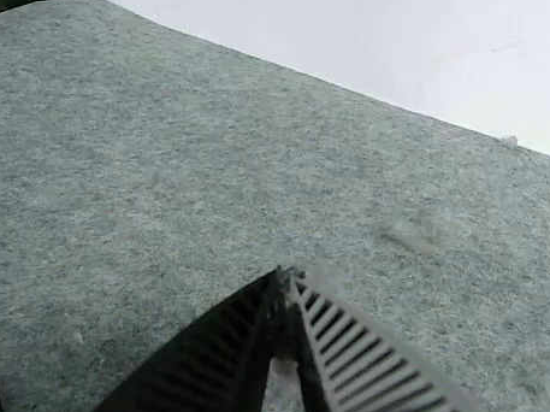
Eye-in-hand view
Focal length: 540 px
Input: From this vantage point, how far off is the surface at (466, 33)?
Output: 40.3 cm
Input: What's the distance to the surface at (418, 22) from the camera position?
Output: 41.5 cm
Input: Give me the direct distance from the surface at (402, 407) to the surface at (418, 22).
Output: 38.3 cm
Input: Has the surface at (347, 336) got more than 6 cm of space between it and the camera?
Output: yes
